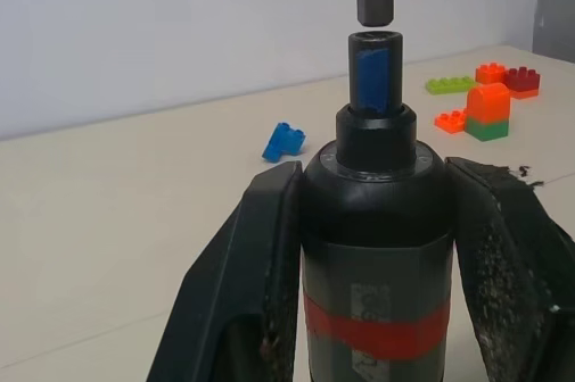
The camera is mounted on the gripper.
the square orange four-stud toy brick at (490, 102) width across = 4.1 centimeters
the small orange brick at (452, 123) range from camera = 48.0 centimeters
